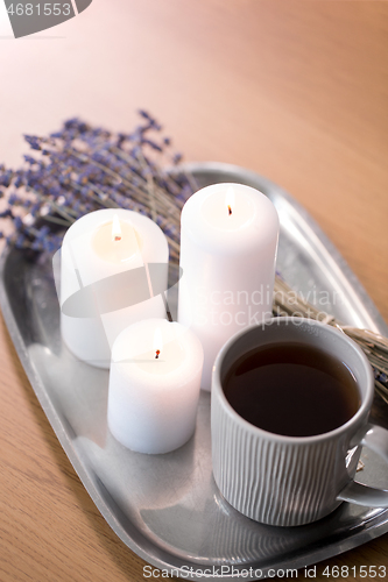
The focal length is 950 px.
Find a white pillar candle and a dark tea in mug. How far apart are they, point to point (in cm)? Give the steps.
White pillar candle: pixel (225, 263), depth ≈ 59.0 cm
Dark tea in mug: pixel (291, 390), depth ≈ 57.3 cm
Offset across the image ≈ 8.7 cm
Depth offset = 59.0 - 57.3 = 1.7 cm
Distance = √(offset across the image² + depth offset²) = √(8.7² + 1.7²) = 8.9 cm
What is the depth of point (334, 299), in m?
0.711
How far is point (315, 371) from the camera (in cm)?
58.1
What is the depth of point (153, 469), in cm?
61.2
